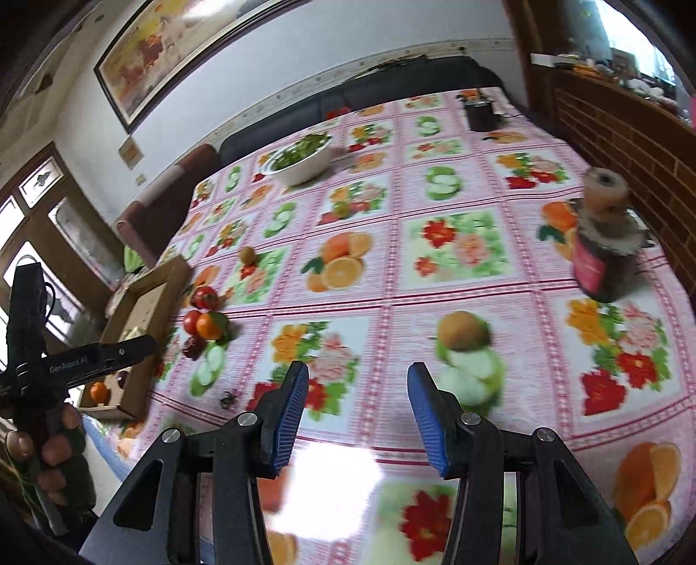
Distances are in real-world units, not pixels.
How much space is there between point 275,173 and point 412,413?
0.423 meters

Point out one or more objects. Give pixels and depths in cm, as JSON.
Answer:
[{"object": "kiwi", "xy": [463, 330], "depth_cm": 15.8}]

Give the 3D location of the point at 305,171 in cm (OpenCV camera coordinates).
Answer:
(-8.6, -22.2, 42.3)

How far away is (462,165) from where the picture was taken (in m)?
0.311

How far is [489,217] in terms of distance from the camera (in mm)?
236

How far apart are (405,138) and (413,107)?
12.6cm

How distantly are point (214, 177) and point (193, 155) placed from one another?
1322 mm

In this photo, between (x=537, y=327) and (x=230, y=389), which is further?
(x=230, y=389)

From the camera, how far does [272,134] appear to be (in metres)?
1.381

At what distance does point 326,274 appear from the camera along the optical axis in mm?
271

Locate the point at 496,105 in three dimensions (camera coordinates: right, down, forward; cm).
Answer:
(29.8, -40.9, 39.6)

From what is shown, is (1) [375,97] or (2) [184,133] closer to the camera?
(1) [375,97]

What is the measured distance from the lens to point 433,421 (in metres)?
0.078

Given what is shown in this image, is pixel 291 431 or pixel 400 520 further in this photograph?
pixel 400 520

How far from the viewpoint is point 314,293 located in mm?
261

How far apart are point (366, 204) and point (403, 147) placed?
19.1cm

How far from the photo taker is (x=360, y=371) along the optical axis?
0.187 meters

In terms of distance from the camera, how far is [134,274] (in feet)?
6.541
